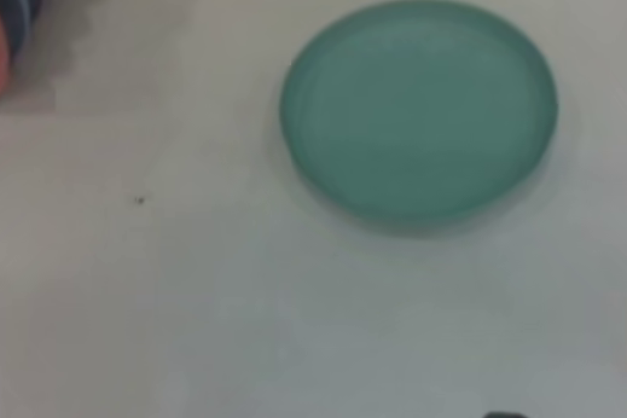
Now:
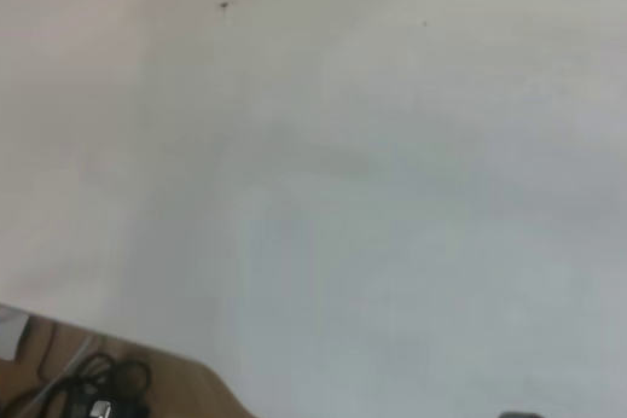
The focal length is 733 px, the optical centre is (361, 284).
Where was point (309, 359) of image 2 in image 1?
out of view
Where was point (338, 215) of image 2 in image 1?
[267, 388]
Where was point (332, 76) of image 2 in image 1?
[250, 253]
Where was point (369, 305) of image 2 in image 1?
out of view
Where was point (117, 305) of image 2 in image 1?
out of view
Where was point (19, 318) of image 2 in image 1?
out of view
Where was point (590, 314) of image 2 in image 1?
out of view
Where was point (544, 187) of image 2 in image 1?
[463, 339]
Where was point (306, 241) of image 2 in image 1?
out of view
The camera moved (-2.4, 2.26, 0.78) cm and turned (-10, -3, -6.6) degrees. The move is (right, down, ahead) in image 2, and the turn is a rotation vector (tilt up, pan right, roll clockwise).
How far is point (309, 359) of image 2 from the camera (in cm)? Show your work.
Match in image 1: out of view, so can't triangulate
Estimated depth ~ 44.7 cm
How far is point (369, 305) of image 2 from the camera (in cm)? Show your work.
Match in image 1: out of view, so can't triangulate
Estimated depth ~ 45.2 cm
